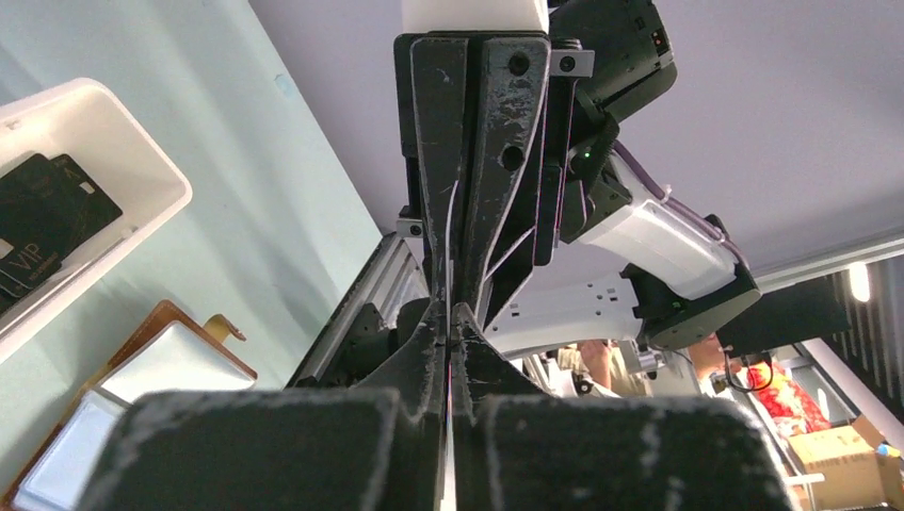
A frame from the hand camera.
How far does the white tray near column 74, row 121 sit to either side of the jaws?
25.7 centimeters left
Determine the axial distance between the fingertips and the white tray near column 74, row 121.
18.7 centimeters
